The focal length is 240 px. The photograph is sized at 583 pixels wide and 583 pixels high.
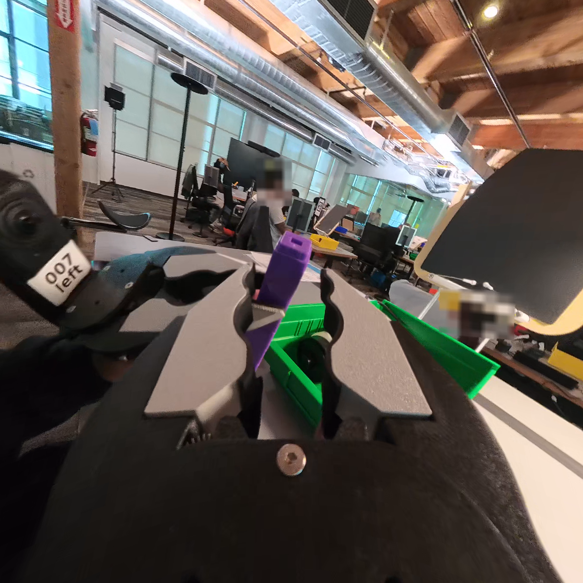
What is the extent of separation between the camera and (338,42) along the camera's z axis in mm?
2398

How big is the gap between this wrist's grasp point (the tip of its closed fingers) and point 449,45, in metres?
4.650

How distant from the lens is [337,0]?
2.066 metres

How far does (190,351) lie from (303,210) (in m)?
2.724

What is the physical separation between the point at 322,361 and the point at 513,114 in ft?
15.070

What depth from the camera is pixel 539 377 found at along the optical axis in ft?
4.169

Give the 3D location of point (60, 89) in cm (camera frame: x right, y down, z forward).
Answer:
(-186.5, -162.8, 197.3)

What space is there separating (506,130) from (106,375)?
20.859 ft

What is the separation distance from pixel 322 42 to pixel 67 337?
3.473 metres

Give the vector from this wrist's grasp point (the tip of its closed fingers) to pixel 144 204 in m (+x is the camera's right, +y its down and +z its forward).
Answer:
(-2.788, -1.642, 4.506)

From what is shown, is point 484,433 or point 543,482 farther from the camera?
point 543,482

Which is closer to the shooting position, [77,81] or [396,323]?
[396,323]

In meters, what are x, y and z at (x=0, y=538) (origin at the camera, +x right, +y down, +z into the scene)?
(-0.192, 0.163, 0.161)

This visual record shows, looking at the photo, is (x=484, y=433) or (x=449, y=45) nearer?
(x=484, y=433)

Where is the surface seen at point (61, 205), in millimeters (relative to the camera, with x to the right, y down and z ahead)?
(-2136, -802, 2271)

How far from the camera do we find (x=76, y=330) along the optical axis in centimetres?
15.9

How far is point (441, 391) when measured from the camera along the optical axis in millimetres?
70

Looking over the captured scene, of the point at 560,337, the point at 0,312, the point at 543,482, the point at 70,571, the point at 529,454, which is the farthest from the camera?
the point at 560,337

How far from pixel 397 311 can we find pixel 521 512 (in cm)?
47.6

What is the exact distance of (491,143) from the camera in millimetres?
4447

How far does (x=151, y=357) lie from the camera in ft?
0.252

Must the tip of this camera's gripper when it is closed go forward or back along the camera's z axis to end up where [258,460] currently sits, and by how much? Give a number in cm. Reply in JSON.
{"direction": "back", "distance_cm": 10.3}

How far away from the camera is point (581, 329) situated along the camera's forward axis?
1985mm

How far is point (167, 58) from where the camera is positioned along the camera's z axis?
14.564 feet

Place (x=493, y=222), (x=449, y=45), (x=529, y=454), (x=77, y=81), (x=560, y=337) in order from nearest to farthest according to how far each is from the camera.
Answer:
1. (x=529, y=454)
2. (x=493, y=222)
3. (x=560, y=337)
4. (x=77, y=81)
5. (x=449, y=45)

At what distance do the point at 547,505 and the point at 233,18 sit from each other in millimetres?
5674

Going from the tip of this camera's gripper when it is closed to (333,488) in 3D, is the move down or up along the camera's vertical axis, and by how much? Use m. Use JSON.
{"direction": "down", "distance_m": 0.052}
